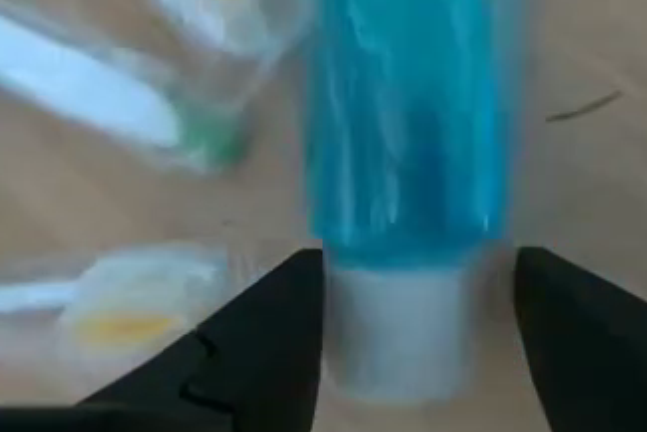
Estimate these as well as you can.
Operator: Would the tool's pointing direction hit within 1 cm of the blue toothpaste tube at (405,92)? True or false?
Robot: false
